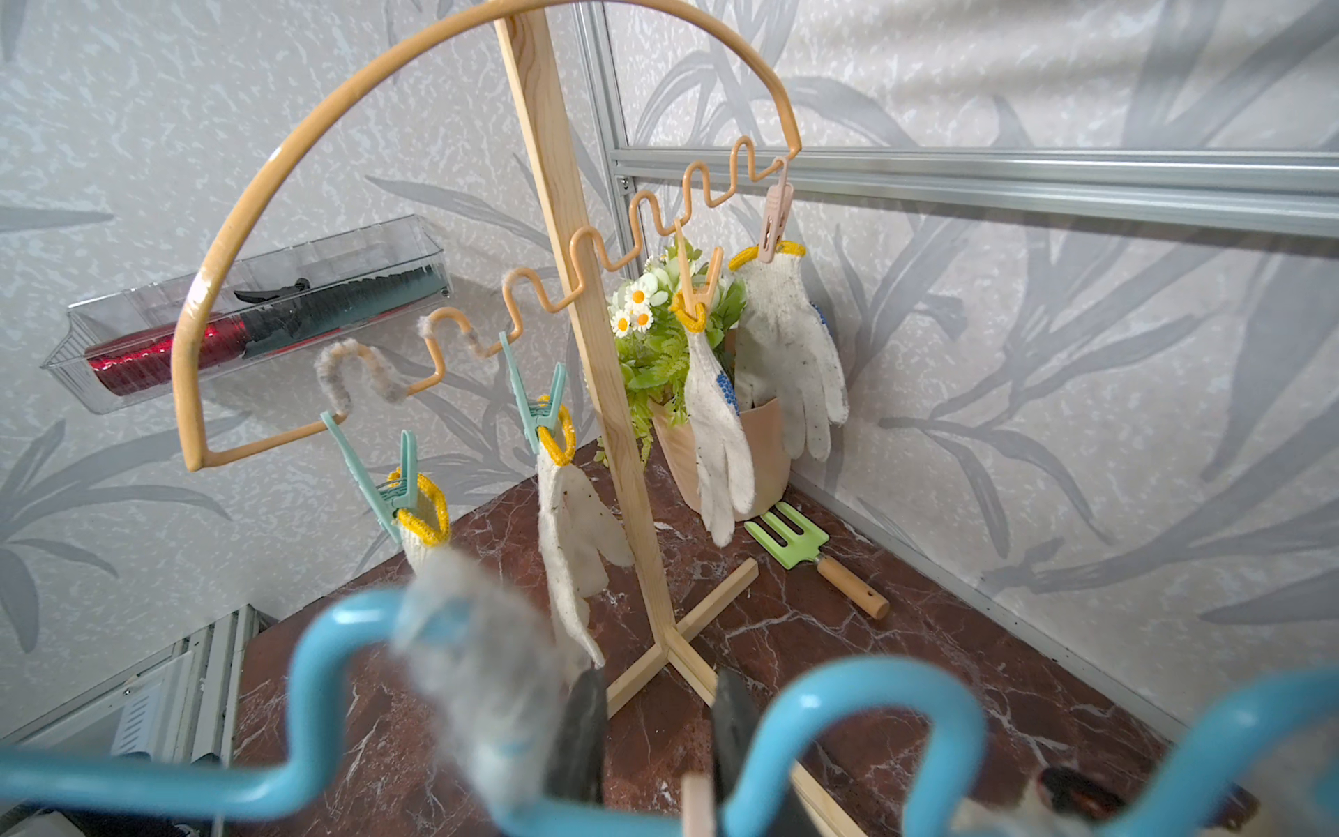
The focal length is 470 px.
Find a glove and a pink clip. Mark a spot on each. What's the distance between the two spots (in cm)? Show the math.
Glove: at (788, 364), depth ≈ 45.8 cm
Pink clip: at (778, 193), depth ≈ 37.8 cm
Gap across the image ≈ 12.3 cm
Depth gap = 45.8 − 37.8 = 8.0 cm
Total distance = √(gap across the image² + depth gap²) = √(12.3² + 8.0²) = 14.7 cm
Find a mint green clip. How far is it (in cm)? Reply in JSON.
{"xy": [537, 413], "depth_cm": 29.0}
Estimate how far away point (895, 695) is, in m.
0.068
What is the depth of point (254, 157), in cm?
51.4
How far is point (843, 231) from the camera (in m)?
0.477
